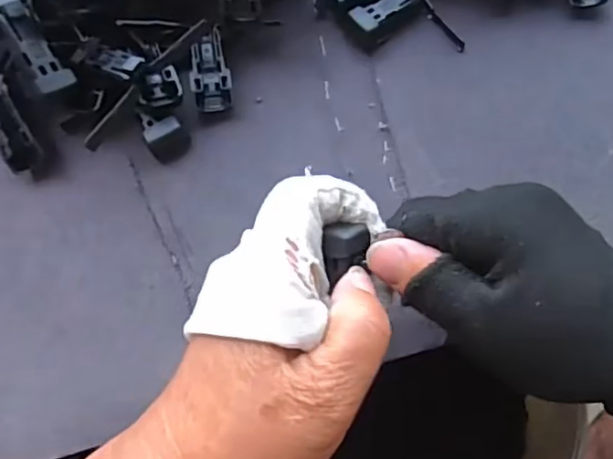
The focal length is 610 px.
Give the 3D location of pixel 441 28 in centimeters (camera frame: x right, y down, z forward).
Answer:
(7.8, -11.5, 33.3)

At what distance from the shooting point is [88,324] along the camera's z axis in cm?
31.4

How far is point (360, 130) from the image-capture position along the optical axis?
1.061 feet

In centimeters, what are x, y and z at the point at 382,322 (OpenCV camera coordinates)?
(2.7, 3.1, 21.2)

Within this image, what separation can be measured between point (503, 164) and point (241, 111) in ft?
0.474

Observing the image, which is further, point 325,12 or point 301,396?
point 325,12

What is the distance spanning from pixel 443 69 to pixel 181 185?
154 mm

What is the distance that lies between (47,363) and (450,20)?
0.882 feet

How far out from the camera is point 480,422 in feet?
1.945

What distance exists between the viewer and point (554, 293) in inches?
7.85

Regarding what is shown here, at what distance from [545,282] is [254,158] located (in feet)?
0.586

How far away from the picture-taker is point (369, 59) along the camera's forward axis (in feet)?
1.100

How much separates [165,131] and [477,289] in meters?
0.189

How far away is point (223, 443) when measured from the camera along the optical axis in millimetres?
201

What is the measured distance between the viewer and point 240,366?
202mm

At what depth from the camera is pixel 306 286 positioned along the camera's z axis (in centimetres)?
21.8

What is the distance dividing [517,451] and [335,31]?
0.451 m

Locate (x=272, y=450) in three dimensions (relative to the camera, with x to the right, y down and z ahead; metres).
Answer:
(-0.009, 0.067, 0.199)

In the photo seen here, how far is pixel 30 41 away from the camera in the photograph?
312mm
